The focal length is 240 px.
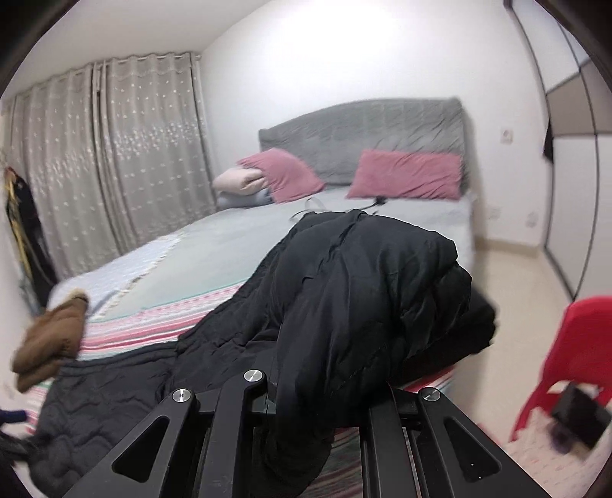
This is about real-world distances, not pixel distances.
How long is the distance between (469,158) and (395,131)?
554mm

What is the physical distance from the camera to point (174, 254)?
103.4 cm

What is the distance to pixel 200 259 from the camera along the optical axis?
0.876 metres

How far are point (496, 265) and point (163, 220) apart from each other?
3177 mm

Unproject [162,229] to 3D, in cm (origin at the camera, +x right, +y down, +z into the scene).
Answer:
(-170.1, -48.1, 234.8)

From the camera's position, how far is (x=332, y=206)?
130.7 centimetres

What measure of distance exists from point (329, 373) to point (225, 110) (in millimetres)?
3104

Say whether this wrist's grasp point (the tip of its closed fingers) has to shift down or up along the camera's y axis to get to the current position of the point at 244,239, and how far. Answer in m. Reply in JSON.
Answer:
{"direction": "up", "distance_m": 0.176}

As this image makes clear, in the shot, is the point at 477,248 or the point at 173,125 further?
the point at 173,125

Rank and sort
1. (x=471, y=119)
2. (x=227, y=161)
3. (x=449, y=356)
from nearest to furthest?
(x=449, y=356)
(x=471, y=119)
(x=227, y=161)

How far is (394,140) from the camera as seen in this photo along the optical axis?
141.4 centimetres

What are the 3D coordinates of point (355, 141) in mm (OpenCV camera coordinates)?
(348, -973, 1578)

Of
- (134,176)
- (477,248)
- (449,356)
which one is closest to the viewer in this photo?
(449,356)

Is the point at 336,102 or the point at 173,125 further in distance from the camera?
the point at 173,125

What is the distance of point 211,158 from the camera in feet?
8.959

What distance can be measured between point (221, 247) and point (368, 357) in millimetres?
985

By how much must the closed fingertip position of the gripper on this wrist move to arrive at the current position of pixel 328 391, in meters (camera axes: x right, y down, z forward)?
(0.005, -0.001, -0.065)

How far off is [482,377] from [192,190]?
3.183 meters

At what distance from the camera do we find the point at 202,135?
8.269 feet

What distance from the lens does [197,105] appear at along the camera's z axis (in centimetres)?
232.3

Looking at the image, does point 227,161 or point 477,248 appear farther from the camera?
point 227,161

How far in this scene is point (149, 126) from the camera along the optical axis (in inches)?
74.71

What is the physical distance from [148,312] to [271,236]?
0.567 m

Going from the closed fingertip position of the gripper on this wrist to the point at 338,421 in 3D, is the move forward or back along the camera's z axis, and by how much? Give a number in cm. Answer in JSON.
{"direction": "back", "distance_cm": 6.4}

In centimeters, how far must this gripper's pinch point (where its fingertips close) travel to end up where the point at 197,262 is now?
85.1

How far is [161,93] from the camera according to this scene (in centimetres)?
185.0

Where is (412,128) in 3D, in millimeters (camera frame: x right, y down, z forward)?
(706, -974, 1304)
